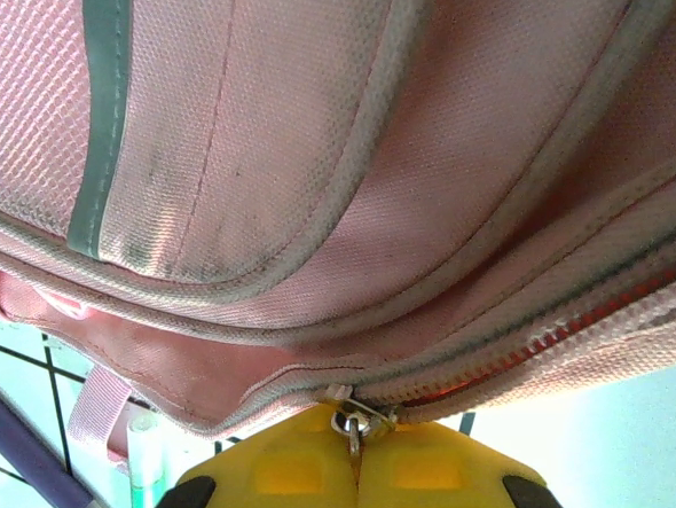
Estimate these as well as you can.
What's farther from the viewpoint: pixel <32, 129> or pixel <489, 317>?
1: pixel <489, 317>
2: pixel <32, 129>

2

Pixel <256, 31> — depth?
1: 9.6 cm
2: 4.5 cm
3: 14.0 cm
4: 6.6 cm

1

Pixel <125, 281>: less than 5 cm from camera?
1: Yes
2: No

2

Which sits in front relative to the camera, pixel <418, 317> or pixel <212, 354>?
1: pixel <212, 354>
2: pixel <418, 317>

2

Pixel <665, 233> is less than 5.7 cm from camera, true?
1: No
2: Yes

1

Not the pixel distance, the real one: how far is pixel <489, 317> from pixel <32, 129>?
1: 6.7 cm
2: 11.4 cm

2

